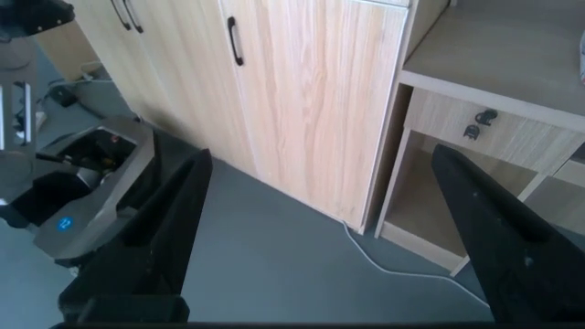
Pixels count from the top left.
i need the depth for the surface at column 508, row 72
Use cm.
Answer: I'd estimate 53.0 centimeters.
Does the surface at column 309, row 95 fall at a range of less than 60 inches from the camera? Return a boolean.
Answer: true
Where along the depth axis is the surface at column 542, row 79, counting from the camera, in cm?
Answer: 51.4 centimeters from the camera.
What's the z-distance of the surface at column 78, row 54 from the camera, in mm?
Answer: Looks like 1492 millimeters.
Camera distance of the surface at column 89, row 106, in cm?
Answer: Its depth is about 143.6 centimeters.
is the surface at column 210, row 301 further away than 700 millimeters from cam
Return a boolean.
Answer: true
